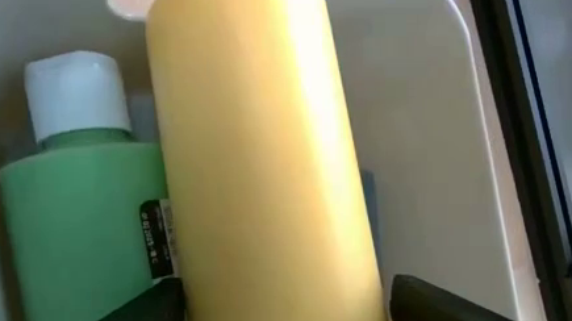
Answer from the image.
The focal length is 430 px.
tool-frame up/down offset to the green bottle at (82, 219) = Up 1 inch
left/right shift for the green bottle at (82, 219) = Left 2 inches
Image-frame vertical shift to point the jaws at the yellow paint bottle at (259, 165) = Up
